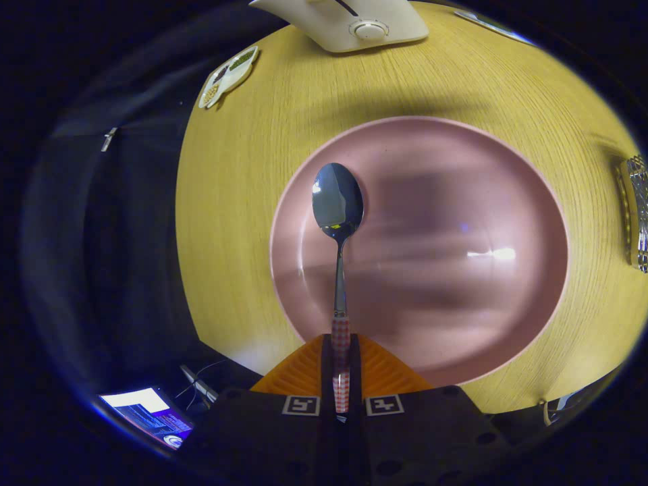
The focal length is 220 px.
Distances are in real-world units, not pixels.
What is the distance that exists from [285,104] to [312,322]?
0.267 m

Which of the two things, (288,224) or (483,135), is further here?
(288,224)

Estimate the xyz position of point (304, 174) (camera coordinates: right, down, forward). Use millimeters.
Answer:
(-16, -62, 167)

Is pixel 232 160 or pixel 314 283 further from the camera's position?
pixel 232 160

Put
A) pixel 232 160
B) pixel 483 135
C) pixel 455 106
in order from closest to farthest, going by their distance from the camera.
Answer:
pixel 483 135, pixel 455 106, pixel 232 160

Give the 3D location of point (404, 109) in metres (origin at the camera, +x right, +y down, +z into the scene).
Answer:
(0.062, -0.128, 0.141)

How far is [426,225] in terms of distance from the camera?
140 millimetres

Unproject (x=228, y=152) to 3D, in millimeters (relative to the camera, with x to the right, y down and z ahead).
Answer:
(-136, -146, 266)

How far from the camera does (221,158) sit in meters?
0.275

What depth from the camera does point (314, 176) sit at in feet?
0.554

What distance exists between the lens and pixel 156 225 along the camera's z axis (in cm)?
62.8

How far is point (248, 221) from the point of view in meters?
0.244

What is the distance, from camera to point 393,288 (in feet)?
0.504

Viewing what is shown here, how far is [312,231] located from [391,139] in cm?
10.5

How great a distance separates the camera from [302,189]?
6.79 inches

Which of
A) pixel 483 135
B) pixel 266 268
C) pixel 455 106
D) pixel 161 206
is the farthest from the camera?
pixel 161 206

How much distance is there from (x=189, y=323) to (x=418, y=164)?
3.078 feet

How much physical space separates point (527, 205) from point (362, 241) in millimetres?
124

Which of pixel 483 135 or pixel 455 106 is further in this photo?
pixel 455 106

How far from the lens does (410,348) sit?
14.2 cm

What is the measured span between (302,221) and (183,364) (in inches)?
37.84

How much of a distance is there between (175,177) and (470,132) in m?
0.879

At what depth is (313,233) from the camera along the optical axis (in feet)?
0.603
